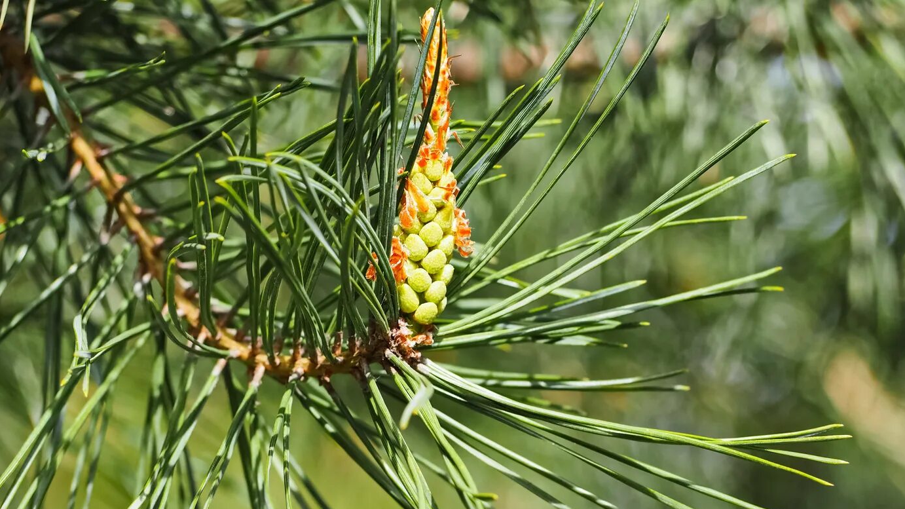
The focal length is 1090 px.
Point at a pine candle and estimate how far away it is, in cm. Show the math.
Location: (428, 202)
Opposite edges: (418, 331), (431, 7)
Span in the image = sqrt((431 - 418)^2 + (331 - 7)^2) = 324 px
Physical span ≈ 4.9 cm
Distance from the camera = focal length * physical span / span in the image = 1090 * 4.9 / 324 = 16.5 cm
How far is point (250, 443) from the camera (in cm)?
18.7
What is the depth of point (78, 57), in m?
0.223
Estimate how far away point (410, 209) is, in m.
0.165
